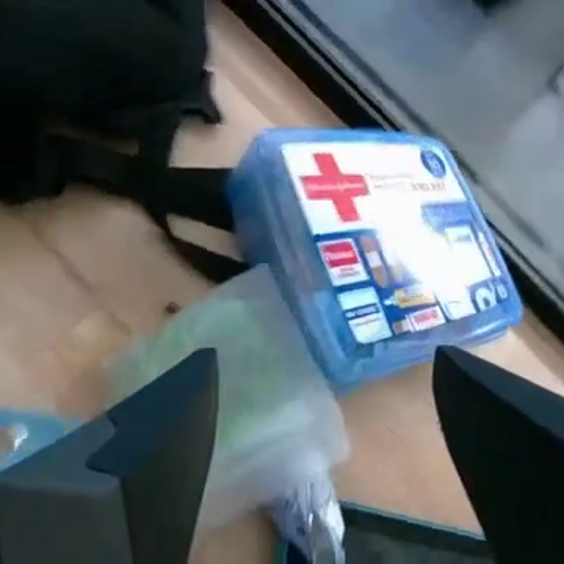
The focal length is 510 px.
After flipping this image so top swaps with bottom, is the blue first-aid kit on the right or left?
right
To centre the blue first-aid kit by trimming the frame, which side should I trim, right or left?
left
